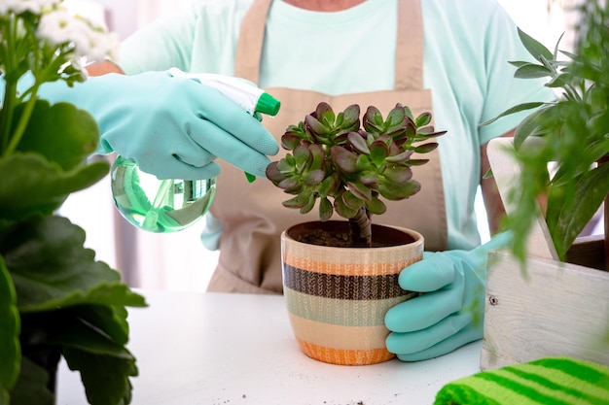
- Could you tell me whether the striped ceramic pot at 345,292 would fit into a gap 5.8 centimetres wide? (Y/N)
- N
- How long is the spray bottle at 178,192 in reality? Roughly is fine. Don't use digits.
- seventeen centimetres
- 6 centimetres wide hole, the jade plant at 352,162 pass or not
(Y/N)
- N
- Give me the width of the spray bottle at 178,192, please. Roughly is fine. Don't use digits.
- ten centimetres
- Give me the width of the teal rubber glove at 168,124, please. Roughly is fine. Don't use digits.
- ten centimetres
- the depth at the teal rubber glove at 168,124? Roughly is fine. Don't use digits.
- ninety-two centimetres
